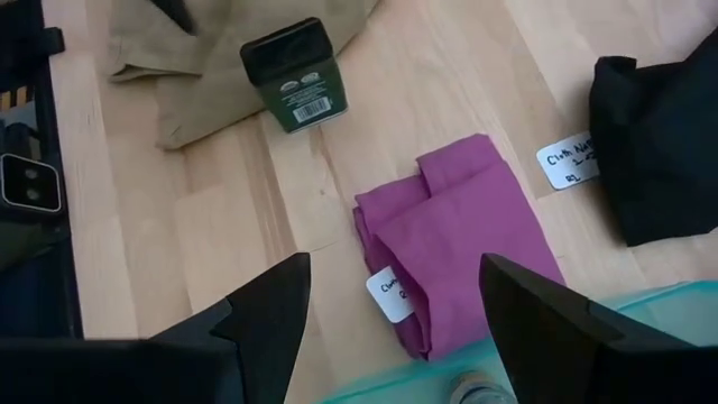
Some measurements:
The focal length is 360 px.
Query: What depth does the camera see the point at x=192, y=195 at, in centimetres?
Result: That's 30.5 centimetres.
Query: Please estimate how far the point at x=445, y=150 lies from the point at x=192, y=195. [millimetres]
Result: Approximately 211 millimetres.
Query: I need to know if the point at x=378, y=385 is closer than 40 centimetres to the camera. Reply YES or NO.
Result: YES
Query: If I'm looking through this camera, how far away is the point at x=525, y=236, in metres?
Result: 0.249 metres, roughly.
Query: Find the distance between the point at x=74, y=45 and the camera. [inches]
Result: Approximately 13.8 inches.
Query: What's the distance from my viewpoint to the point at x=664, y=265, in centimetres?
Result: Somewhere near 25.8 centimetres.
